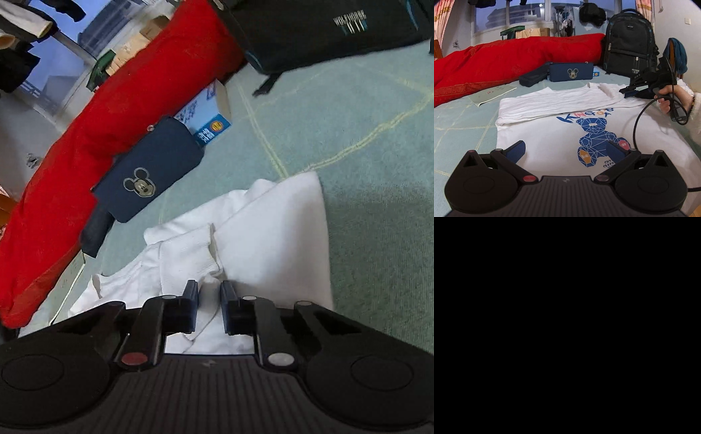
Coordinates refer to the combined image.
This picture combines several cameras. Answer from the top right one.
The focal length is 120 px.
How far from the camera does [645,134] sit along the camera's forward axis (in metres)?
0.23

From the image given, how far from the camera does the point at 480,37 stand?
164.7cm

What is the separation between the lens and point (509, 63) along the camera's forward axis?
0.54 metres

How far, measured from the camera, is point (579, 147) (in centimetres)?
21.3

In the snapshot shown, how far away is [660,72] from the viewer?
0.776 ft

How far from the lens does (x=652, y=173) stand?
0.179 ft

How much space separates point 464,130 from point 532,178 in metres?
0.31

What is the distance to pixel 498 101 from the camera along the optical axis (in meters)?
0.39

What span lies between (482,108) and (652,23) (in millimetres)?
2296

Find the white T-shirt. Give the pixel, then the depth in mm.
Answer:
(550,143), 221 mm

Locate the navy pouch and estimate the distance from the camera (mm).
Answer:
(571, 72), 523 mm

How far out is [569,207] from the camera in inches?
1.60

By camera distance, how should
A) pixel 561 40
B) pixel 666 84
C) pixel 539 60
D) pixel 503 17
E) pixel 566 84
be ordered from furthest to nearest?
pixel 503 17
pixel 561 40
pixel 539 60
pixel 566 84
pixel 666 84

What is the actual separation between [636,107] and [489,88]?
2.003 feet

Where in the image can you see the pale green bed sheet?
(459, 133)

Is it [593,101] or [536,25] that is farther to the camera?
[536,25]

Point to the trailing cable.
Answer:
(639, 116)

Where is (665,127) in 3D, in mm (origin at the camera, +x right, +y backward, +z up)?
(253, -241, -37)

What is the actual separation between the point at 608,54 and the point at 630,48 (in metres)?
0.13

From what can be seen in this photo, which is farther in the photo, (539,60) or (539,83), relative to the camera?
(539,60)

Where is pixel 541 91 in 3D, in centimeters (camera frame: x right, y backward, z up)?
(-8.5, -41.5, 7.2)
